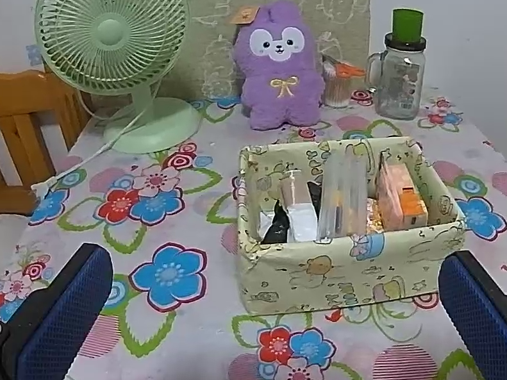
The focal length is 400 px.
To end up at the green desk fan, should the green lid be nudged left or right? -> Left.
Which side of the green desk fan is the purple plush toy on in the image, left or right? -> Right.
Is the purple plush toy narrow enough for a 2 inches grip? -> No.
